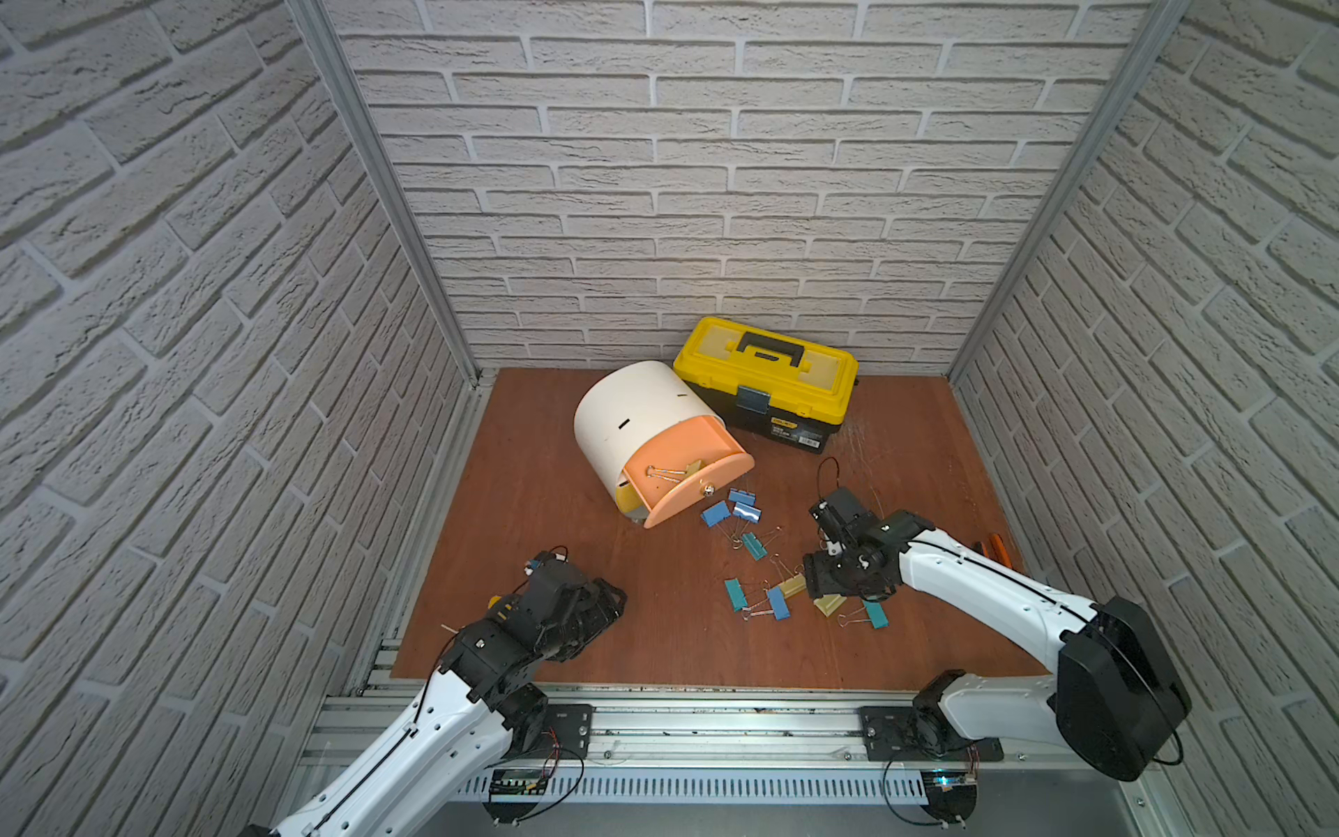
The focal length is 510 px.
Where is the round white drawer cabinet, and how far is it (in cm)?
(626, 403), 89.6 cm
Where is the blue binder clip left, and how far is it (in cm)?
(719, 511), 98.6 cm
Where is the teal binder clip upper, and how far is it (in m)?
(754, 545), 0.940 m
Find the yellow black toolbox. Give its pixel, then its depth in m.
(796, 394), 0.978 m
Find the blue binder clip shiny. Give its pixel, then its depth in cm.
(749, 513), 97.9 cm
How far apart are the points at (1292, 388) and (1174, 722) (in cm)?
40.7
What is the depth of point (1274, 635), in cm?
58.0
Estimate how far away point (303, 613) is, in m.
0.725
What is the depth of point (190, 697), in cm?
56.4
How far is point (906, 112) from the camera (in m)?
0.821
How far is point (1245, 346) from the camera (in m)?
0.606
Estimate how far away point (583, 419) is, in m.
0.903
